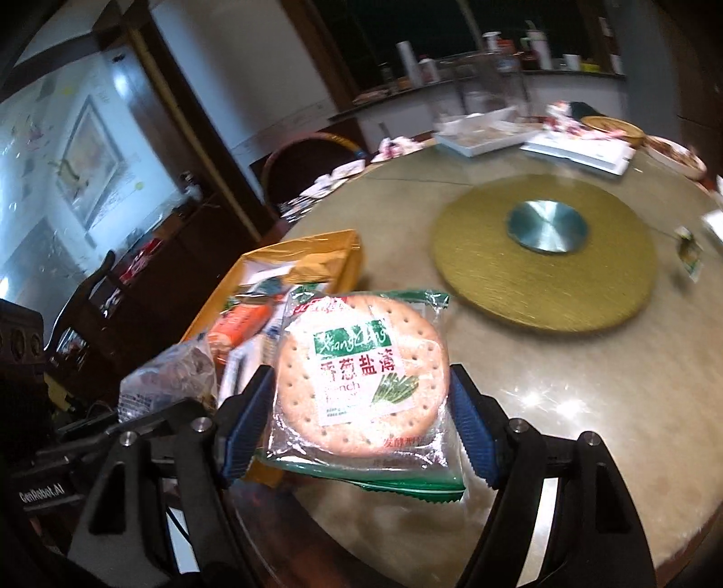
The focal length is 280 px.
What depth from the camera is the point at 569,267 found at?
241mm

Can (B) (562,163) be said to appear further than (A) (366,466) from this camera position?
Yes

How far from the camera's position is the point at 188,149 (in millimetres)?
1106

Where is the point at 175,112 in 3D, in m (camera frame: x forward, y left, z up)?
(1.001, 0.996, 1.012)

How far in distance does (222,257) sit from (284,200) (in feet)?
2.195

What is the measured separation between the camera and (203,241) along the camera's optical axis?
119.9 cm

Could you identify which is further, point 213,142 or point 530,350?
point 213,142

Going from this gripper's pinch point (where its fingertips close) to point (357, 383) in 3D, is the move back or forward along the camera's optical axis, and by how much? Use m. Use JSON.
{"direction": "back", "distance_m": 0.022}

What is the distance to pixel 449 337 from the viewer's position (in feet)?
0.912

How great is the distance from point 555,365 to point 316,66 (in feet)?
5.531

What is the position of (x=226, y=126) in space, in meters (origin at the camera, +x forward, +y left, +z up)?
(1.411, 0.864, 1.128)

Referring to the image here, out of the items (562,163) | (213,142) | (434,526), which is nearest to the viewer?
(434,526)

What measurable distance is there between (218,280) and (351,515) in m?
1.323

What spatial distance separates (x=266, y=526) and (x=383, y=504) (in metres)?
0.120

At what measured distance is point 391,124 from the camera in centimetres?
134.7

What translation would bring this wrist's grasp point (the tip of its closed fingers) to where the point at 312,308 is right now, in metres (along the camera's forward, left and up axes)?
(0.000, 0.023, 0.032)

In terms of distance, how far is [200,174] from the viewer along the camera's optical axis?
1210 millimetres

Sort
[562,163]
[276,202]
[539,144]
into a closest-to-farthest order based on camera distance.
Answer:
[562,163] < [539,144] < [276,202]

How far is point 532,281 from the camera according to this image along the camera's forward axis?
254 mm

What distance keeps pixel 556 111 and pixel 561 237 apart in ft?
1.228

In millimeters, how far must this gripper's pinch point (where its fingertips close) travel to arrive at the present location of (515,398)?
164

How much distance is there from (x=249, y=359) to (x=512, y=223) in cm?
35.3

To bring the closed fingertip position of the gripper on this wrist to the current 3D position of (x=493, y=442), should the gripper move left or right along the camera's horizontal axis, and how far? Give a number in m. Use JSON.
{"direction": "right", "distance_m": 0.038}

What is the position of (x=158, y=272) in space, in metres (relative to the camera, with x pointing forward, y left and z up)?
(0.935, 0.833, 0.109)

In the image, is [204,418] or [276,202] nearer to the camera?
[204,418]

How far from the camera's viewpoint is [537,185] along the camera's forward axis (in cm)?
36.0

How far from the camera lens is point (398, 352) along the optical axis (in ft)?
0.365
